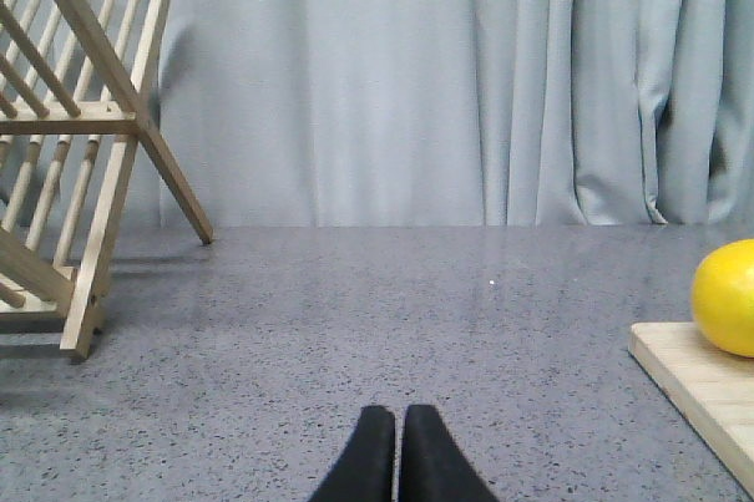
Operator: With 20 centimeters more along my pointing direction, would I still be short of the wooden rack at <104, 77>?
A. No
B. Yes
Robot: B. Yes
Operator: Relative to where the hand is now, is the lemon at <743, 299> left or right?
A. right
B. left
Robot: A. right
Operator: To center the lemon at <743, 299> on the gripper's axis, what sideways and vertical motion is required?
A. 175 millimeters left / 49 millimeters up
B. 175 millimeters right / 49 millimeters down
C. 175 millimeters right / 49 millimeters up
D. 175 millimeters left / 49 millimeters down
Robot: B. 175 millimeters right / 49 millimeters down
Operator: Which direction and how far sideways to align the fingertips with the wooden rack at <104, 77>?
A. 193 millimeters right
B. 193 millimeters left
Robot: B. 193 millimeters left
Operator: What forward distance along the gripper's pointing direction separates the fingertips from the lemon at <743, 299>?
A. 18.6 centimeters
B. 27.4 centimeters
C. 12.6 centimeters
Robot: A. 18.6 centimeters
